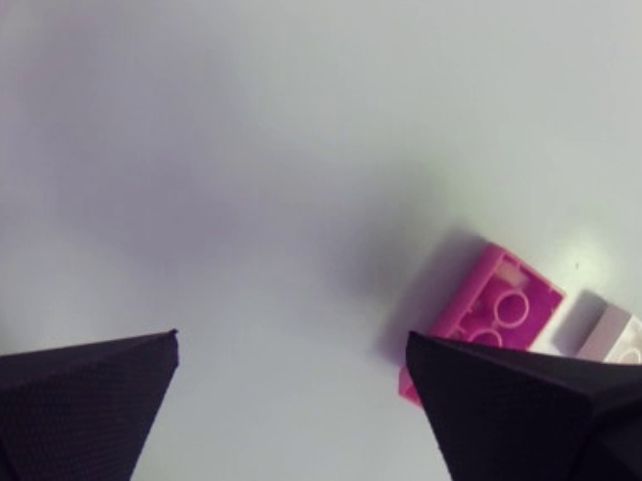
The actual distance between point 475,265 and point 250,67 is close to 11.9 centimeters.
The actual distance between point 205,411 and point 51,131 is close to 17.6 centimeters.
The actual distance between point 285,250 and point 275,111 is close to 5.6 centimeters.
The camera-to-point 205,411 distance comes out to 17.1 centimeters.
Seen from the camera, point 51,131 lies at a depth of 17.1 centimeters.
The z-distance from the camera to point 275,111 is 14.6 centimeters.
